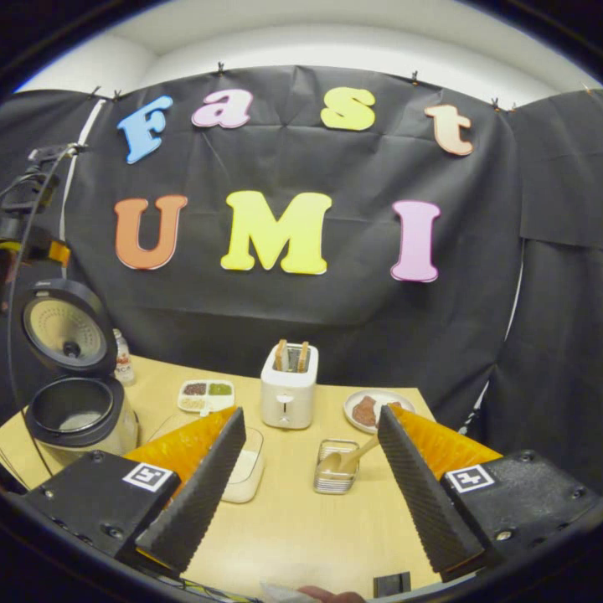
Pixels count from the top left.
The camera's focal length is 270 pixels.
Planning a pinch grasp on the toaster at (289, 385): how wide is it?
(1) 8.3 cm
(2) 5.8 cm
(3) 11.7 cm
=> 3
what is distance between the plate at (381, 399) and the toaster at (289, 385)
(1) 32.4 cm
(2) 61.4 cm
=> 1
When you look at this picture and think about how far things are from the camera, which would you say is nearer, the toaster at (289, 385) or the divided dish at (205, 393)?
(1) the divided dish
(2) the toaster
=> 2
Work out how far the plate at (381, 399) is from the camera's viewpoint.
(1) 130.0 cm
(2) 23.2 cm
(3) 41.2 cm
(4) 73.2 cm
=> 4
